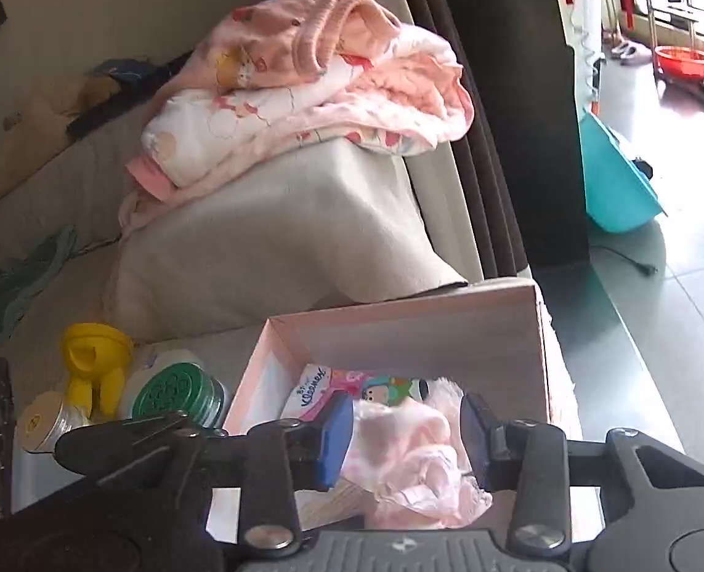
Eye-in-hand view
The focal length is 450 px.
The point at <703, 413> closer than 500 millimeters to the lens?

No.

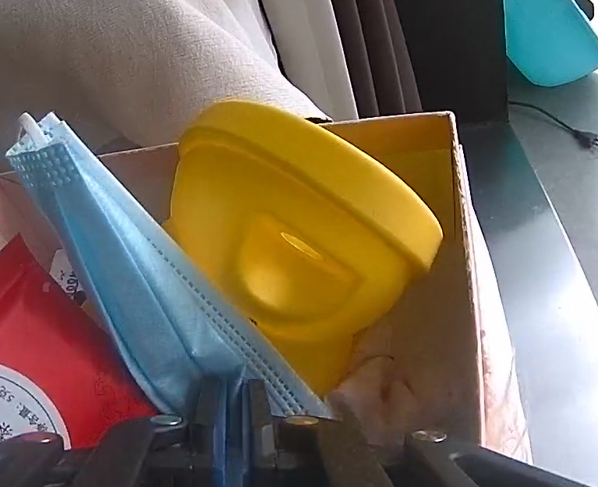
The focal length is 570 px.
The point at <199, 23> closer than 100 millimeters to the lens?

No.

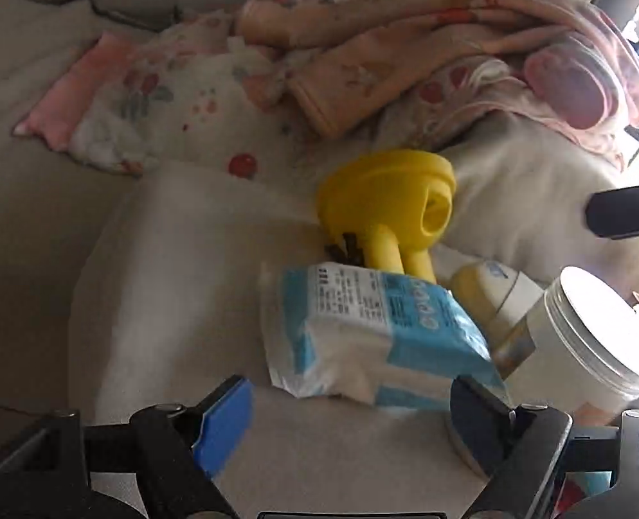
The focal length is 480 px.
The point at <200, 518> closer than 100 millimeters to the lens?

Yes.

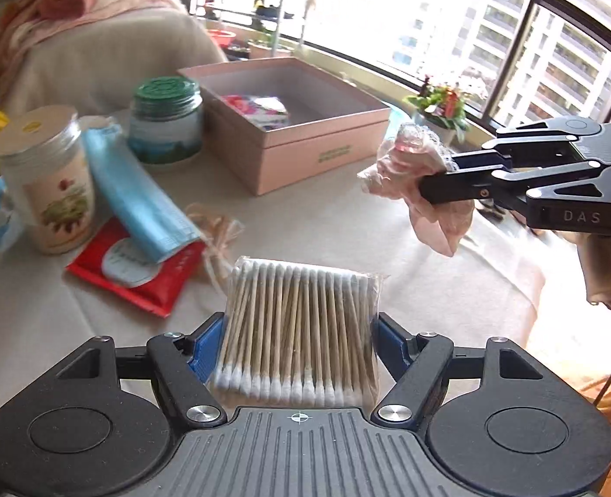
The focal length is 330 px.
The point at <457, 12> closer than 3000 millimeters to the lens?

Yes.

